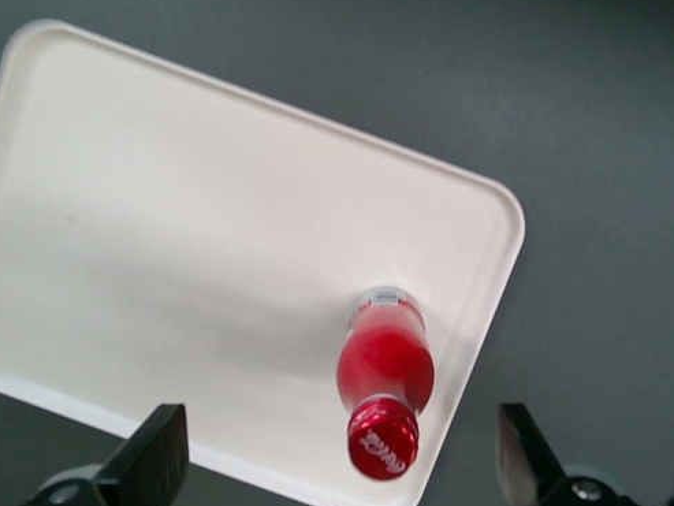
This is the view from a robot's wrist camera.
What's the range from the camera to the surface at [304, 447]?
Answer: 39.2cm or so.
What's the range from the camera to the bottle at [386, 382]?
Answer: 23.1cm or so.
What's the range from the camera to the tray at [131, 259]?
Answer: 38.1cm or so.
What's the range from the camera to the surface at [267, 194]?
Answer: 36.9cm or so.
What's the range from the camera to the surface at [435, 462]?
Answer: 38.8cm or so.
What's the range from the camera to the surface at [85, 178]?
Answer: 37.6cm or so.
